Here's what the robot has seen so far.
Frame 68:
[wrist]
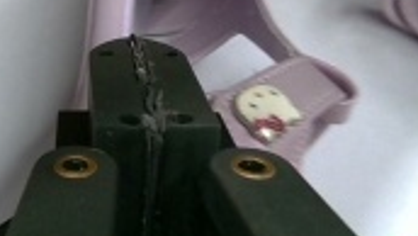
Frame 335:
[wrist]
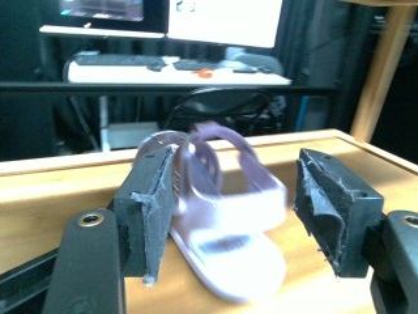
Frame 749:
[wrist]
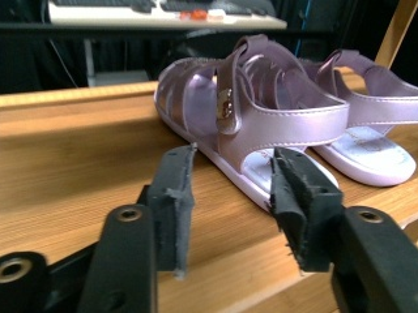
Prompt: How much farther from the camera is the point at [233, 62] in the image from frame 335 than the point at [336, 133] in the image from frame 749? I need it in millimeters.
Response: 1506

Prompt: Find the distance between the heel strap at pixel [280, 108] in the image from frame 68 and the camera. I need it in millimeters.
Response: 122

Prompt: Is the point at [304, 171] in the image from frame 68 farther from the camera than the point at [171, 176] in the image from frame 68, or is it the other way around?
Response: point at [304, 171] in the image from frame 68

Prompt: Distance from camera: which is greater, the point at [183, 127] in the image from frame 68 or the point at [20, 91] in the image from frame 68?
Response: point at [20, 91] in the image from frame 68

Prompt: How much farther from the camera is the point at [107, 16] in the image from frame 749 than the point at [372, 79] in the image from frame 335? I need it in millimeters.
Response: 729

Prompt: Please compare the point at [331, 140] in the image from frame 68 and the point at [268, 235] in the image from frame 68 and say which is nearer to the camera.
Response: point at [268, 235] in the image from frame 68

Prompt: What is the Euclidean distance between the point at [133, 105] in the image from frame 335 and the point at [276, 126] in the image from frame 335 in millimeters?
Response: 1019

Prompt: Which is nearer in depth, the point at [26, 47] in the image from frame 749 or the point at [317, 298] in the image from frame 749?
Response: point at [317, 298] in the image from frame 749

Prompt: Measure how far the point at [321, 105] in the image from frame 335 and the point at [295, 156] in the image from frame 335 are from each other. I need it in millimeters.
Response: 1294

